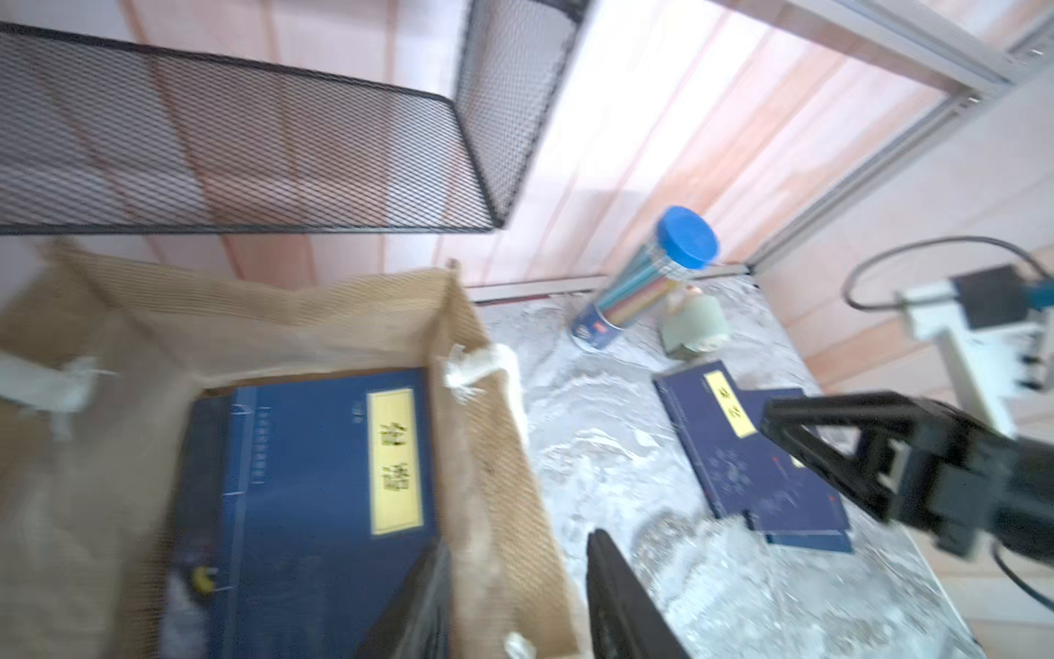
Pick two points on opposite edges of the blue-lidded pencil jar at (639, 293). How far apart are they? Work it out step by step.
True size ≈ 19.7 cm
Edge pixels: (593, 350), (702, 219)
Size in pixels = √((702 - 593)² + (350 - 219)²) = 170 px
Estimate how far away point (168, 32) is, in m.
0.210
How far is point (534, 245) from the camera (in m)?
0.500
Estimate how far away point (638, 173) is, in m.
0.455
